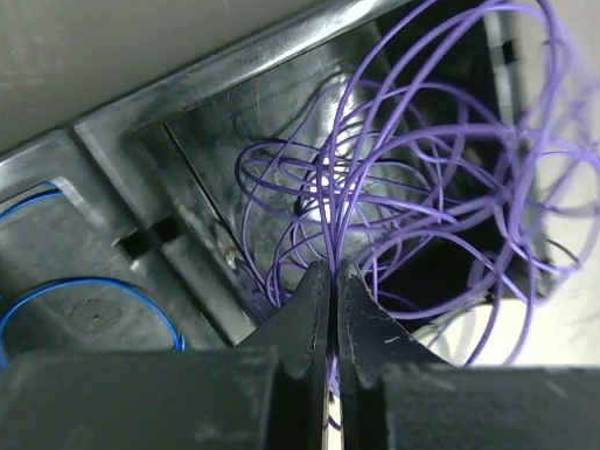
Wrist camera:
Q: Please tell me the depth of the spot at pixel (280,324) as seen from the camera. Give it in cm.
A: The spot at pixel (280,324) sits about 9.4 cm away.
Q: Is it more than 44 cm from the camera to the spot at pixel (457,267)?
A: no
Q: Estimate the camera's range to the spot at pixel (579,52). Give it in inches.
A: Somewhere near 8.8 in.
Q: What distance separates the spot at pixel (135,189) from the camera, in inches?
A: Close to 4.5 in.
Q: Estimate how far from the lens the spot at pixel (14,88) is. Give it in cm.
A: 16.6 cm from the camera.
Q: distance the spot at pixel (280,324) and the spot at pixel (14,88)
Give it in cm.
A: ~13.9 cm
